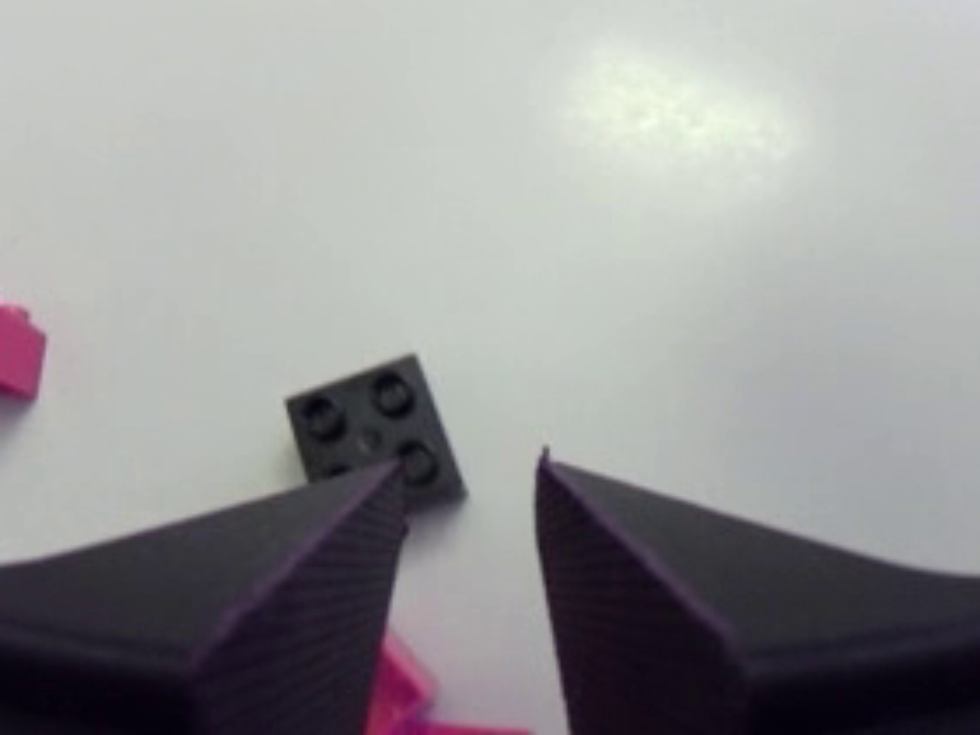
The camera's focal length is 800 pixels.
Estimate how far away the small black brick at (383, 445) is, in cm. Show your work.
Real size: about 3.1 cm
Edge pixels: (307, 473), (442, 424)
Apparent size = sqrt((442 - 307)^2 + (473 - 424)^2) = 144 px
Distance = focal length * real size / apparent size = 800 * 3.1 / 144 = 17.2 cm
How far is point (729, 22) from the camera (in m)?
0.222
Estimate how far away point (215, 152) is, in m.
0.218
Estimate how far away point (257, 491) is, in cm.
18.1
